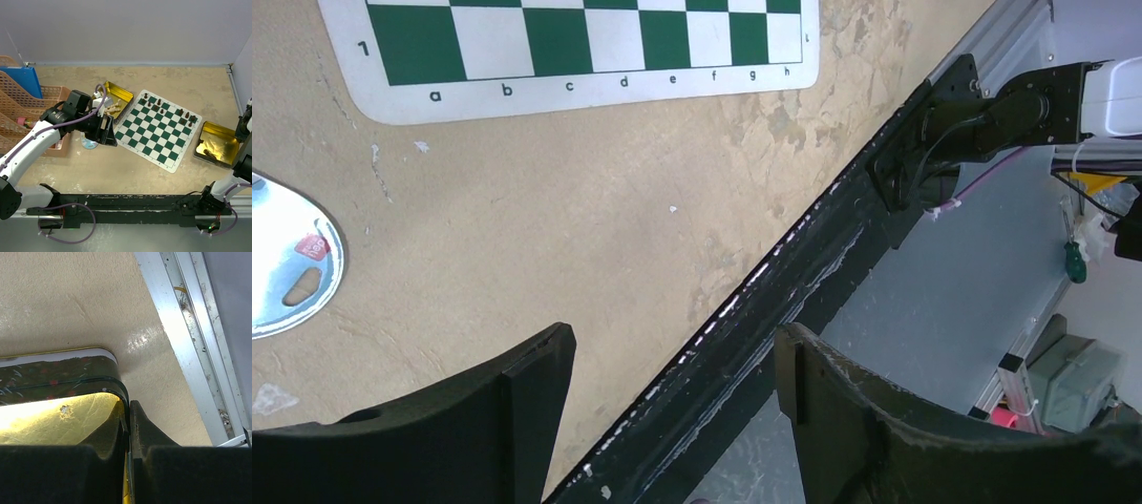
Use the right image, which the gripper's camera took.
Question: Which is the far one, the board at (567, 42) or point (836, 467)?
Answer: The board at (567, 42).

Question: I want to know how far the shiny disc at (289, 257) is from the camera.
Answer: About 22.2 centimetres.

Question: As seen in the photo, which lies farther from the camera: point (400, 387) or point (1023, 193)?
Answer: Point (1023, 193).

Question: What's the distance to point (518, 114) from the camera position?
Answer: About 26.7 centimetres.

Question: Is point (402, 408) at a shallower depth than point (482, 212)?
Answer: Yes.

